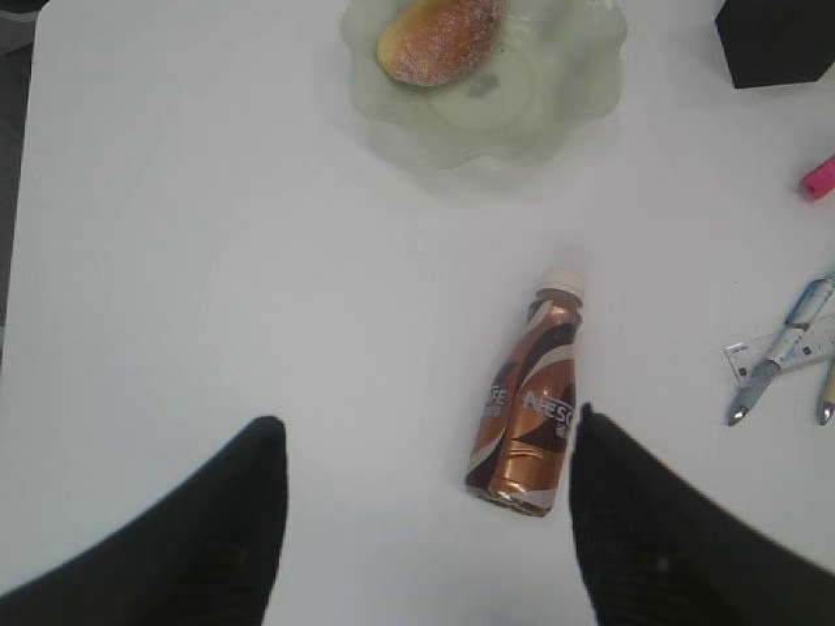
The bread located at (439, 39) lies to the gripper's right.
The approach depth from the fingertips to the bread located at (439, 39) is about 16.7 in.
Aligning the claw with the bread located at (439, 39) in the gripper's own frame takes 0.4 in right and 3.0 in up.
